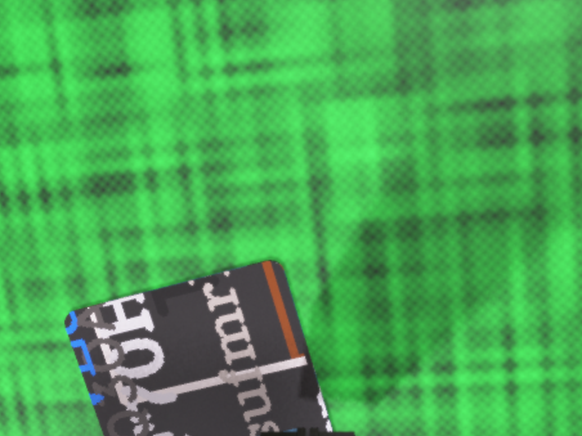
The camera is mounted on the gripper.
The 3D distance between the card @ <197, 378> and pixel <361, 170> comes to 6.1 cm.
The 3D distance between pixel <112, 95> and pixel <343, 45> comes to 5.1 cm.
The 3D distance between pixel <455, 354> and pixel <475, 286> comes to 1.6 cm.
